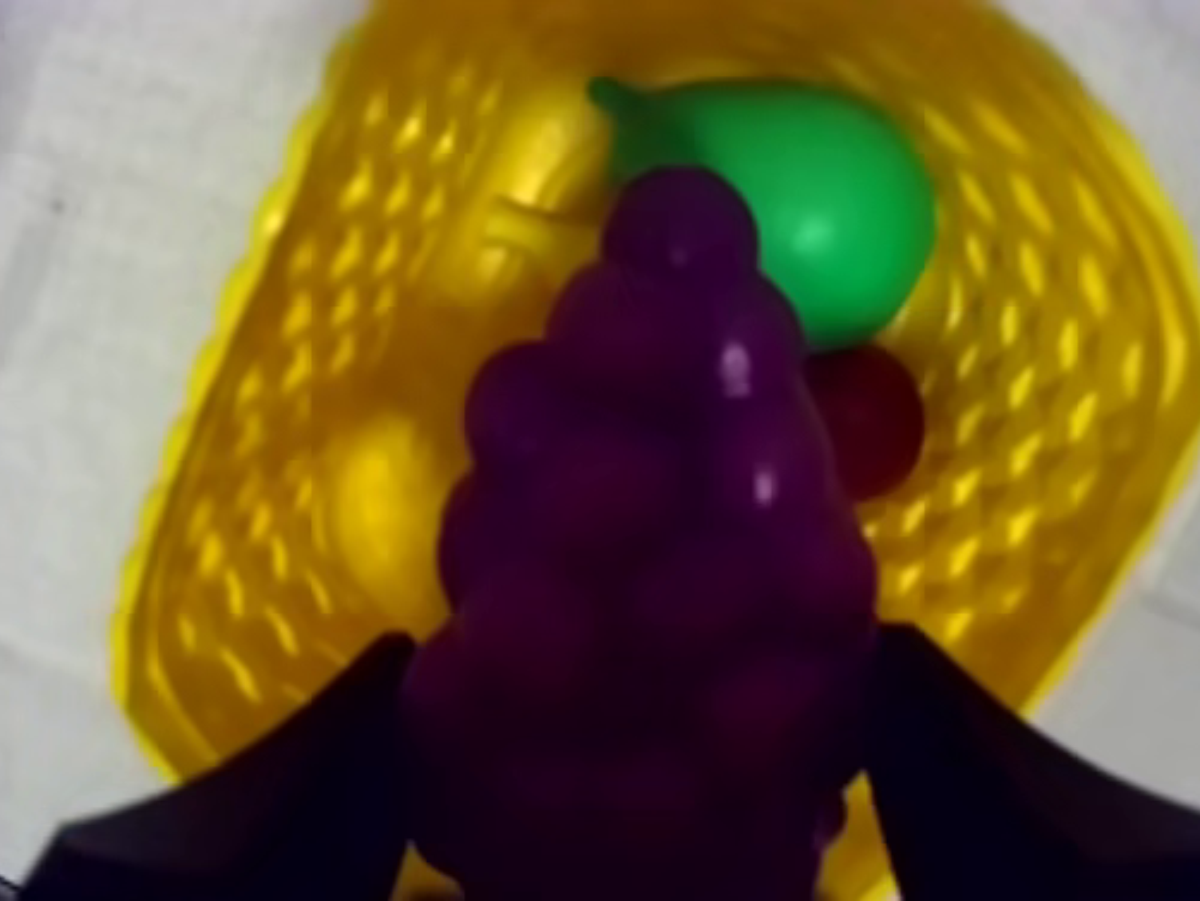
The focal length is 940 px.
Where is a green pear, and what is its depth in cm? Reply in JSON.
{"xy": [822, 178], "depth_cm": 18.1}
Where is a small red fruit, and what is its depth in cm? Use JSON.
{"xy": [880, 413], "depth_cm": 21.7}
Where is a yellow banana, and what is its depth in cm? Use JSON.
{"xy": [520, 202], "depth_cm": 22.2}
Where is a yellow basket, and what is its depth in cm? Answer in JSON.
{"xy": [1146, 312], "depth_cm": 17.7}
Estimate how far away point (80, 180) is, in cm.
21.6
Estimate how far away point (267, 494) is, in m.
0.191
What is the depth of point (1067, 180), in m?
0.171
